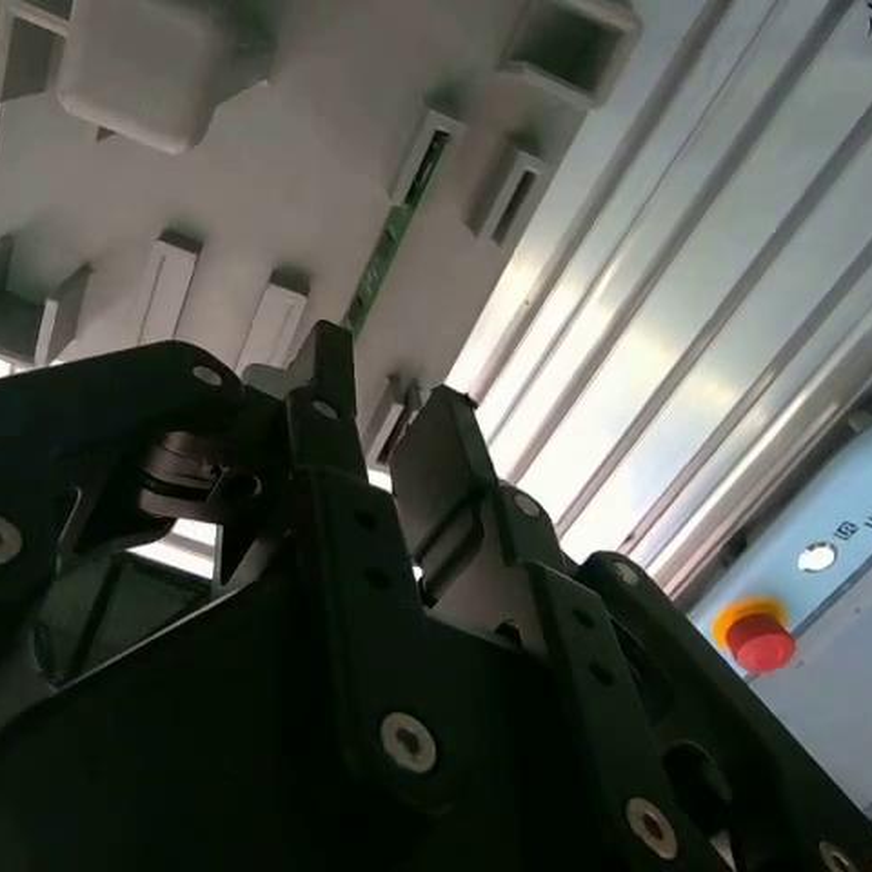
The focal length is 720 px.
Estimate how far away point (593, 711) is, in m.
0.079
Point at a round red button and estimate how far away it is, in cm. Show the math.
Pixel: (762, 645)
Edges: (737, 618), (782, 668)
Span in the image = sqrt((782 - 737)^2 + (668 - 618)^2) = 67 px
Actual span ≈ 3.2 cm
Distance from the camera = focal length * actual span / span in the image = 720 * 3.2 / 67 = 34.4 cm
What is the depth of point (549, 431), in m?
0.348
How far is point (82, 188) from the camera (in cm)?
28.4
